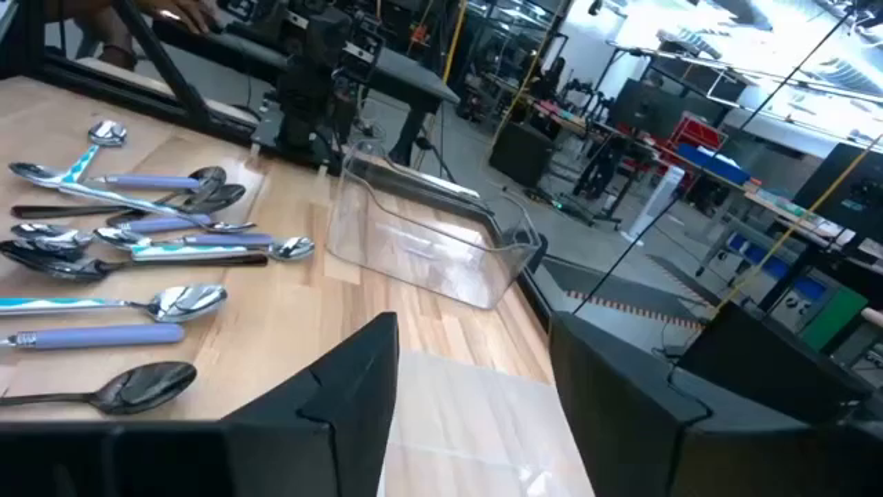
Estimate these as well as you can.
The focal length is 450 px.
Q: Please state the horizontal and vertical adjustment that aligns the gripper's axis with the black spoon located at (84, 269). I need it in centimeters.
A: 28.7 centimeters to the left and 8.0 centimeters down
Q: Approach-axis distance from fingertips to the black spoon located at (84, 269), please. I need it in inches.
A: 8.7 inches
